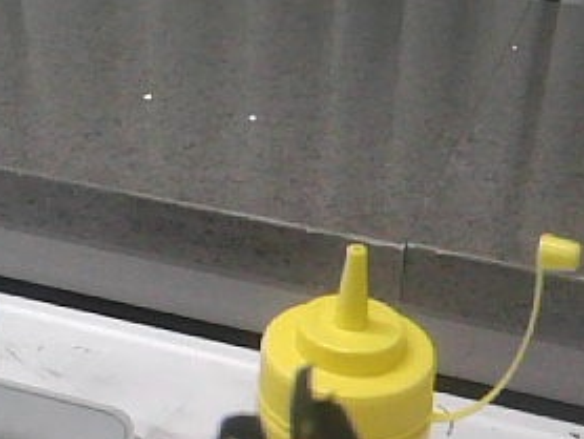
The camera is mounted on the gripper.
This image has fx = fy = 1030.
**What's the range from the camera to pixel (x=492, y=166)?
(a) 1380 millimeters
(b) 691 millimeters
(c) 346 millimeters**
b

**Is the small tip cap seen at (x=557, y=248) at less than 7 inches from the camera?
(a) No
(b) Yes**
a

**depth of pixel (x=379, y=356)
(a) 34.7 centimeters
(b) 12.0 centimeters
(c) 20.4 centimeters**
a

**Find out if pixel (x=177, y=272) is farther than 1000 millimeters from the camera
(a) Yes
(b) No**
b

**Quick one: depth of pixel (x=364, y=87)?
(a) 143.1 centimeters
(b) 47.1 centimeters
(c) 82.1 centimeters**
c

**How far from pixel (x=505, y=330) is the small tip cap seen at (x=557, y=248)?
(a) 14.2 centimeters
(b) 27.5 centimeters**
b

